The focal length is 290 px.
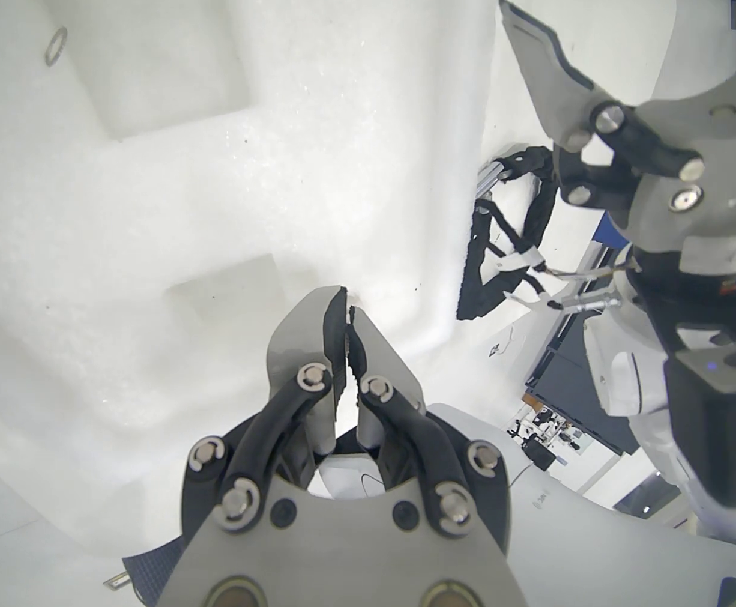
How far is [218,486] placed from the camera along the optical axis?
63mm

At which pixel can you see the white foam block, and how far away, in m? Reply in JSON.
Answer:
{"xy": [338, 140], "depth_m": 0.172}

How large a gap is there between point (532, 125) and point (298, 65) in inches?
10.86

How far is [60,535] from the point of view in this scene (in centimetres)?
15.3

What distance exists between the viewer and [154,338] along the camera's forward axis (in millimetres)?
147

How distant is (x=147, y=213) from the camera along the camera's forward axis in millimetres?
124

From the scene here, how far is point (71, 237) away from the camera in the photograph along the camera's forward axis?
0.108 metres

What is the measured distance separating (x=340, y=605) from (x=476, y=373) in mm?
3003

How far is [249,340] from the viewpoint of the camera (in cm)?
19.0

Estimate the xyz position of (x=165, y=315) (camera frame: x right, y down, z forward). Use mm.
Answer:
(-110, 6, 147)

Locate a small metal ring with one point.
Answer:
(55,48)

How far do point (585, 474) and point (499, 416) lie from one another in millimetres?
2560

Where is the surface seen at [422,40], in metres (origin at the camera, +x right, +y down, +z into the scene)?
(0.035, -0.165, 0.179)

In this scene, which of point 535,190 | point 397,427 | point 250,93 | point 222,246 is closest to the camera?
point 397,427

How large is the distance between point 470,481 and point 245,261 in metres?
0.153

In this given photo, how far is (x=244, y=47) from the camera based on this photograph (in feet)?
0.400

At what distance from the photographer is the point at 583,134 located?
0.338 feet

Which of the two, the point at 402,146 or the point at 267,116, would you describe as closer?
the point at 267,116

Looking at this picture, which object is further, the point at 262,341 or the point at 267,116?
the point at 262,341
